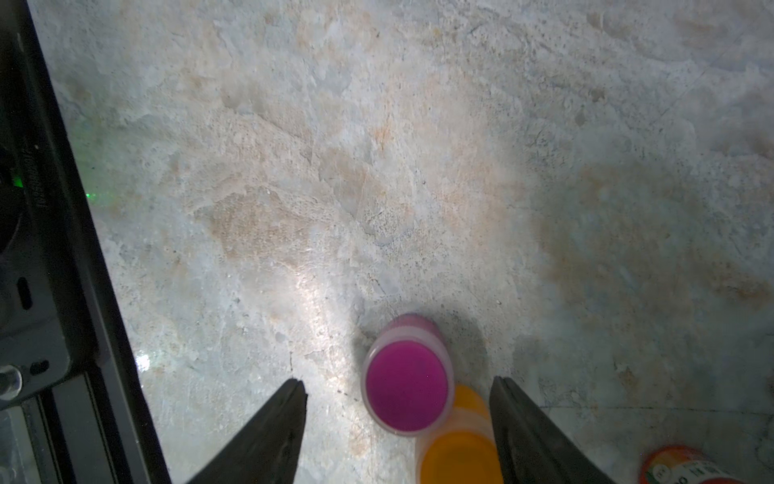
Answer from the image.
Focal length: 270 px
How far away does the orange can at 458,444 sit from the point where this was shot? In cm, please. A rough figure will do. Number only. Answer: 9
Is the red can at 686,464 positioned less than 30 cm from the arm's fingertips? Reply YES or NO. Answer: YES
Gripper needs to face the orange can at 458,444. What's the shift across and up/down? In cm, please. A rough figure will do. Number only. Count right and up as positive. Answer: [+2, -1]
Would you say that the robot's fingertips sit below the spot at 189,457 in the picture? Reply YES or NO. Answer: NO
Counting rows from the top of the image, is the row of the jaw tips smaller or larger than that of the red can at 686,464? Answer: smaller
